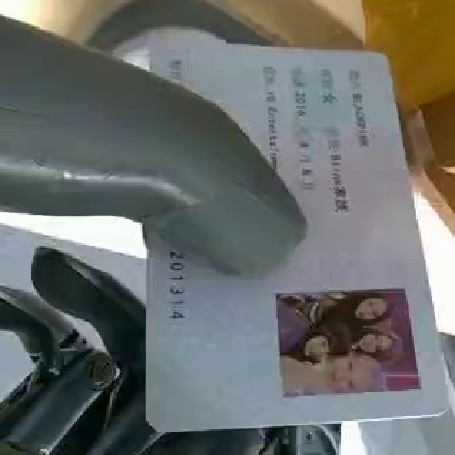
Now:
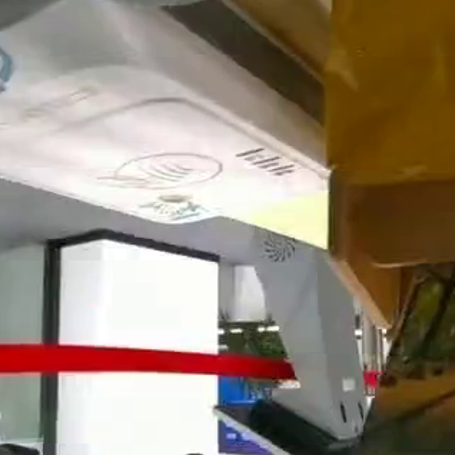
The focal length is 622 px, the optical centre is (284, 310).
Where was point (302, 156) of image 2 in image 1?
hidden
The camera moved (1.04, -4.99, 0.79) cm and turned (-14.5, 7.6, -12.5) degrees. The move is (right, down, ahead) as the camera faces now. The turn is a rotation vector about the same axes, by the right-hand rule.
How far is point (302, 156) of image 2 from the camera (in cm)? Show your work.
In image 1: hidden, so can't triangulate
Depth ≈ 17.5 cm
